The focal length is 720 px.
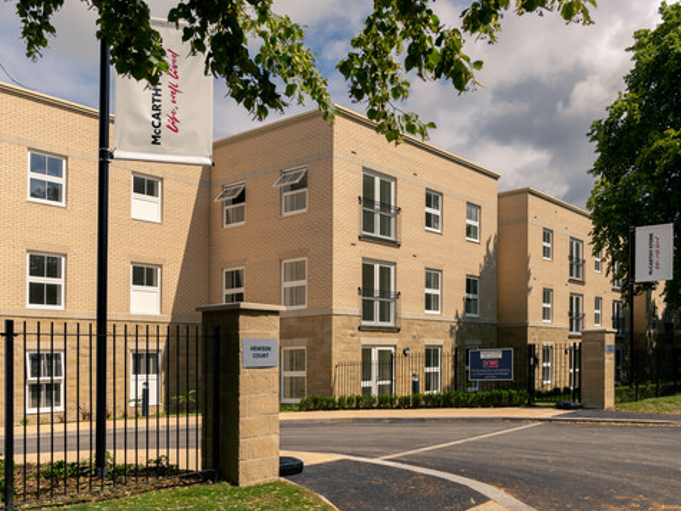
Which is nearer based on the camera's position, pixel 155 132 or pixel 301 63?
pixel 301 63

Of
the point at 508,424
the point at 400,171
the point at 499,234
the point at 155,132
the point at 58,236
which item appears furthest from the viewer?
the point at 499,234

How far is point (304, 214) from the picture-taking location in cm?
2415

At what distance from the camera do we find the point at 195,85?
1051 cm

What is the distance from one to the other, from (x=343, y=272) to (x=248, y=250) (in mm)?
4100

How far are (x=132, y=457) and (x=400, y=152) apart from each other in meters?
17.3

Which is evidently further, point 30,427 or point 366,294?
point 366,294

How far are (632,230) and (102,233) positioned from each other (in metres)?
20.9

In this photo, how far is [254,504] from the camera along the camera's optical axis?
750 cm

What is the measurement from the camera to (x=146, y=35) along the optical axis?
746cm

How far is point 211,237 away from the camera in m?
27.0

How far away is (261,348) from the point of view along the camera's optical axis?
872cm

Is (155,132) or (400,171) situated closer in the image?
(155,132)

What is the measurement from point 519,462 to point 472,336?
18951 millimetres

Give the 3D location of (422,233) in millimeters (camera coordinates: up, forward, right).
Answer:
(837, 27062, 3089)

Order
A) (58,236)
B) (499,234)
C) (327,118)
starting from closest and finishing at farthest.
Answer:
(327,118) → (58,236) → (499,234)

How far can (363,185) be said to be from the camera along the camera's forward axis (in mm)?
24824

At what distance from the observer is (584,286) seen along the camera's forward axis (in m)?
37.1

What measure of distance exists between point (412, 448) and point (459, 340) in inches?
649

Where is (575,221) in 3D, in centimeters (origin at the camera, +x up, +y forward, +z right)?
(174, 3676, 1213)

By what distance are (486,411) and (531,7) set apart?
14814 millimetres

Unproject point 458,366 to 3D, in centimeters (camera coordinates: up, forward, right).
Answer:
(-440, 2836, 466)

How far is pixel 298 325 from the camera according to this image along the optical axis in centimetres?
2402
